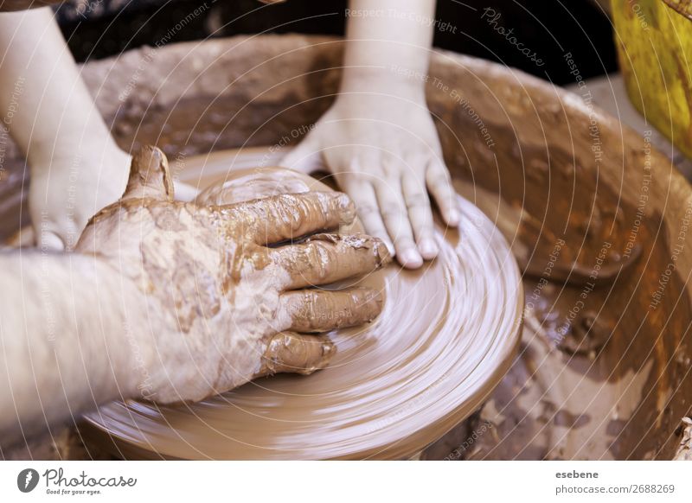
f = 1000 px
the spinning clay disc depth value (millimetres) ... 607
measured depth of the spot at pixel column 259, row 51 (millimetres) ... 790
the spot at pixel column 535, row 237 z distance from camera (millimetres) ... 791
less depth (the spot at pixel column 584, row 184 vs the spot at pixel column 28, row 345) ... spot at pixel column 28, row 345
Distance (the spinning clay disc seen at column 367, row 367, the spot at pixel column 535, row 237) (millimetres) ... 244
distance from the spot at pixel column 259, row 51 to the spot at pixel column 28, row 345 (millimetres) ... 360
